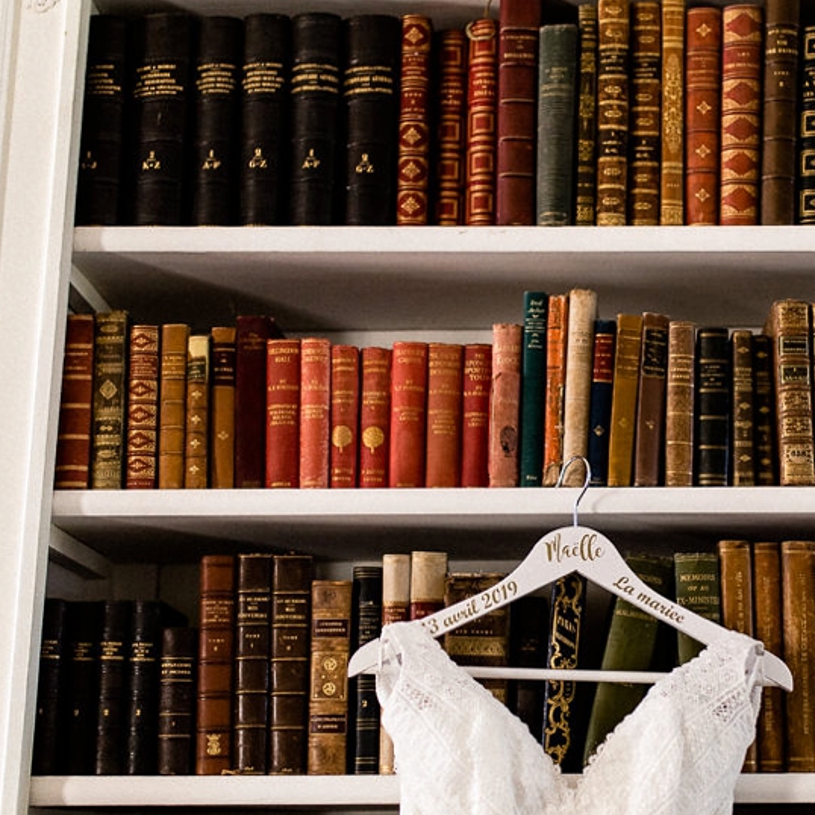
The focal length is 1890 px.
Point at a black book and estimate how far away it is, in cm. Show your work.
Position in the image: (367, 680)
Edge pixels: (364, 773), (367, 565)
Size in pixels = √((367 - 364)² + (773 - 565)²) = 208 px
Real size ≈ 21.6 cm
Depth = focal length × real size / size in pixels = 1890 × 21.6 / 208 = 196.3 cm
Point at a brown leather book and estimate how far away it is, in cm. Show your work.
Position in the image: (800, 652)
Edge pixels: (797, 541), (803, 770)
Size in pixels = √((803 - 797)² + (770 - 541)²) = 229 px
Real size ≈ 23.7 cm
Depth = focal length × real size / size in pixels = 1890 × 23.7 / 229 = 195.6 cm
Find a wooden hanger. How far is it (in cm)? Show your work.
Position in the image: (591, 568)
Edge pixels: (362, 646), (790, 671)
Size in pixels = √((790 - 362)² + (671 - 646)²) = 429 px
Real size ≈ 43.9 cm
Depth = focal length × real size / size in pixels = 1890 × 43.9 / 429 = 193.4 cm
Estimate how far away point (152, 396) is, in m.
2.016
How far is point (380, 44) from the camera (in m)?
2.077
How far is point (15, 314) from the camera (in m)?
1.986
